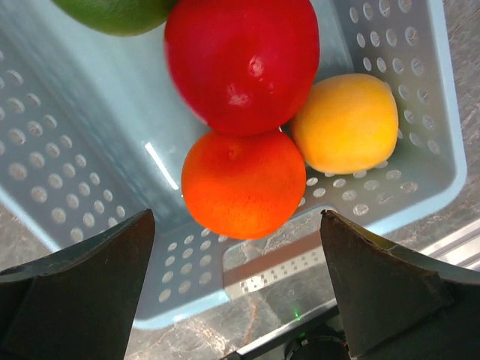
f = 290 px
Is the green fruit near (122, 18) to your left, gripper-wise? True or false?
True.
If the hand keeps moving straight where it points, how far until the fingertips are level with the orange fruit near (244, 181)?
1.6 cm.
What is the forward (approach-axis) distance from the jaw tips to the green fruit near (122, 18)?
6.4 cm.
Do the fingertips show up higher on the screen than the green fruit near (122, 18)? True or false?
False.
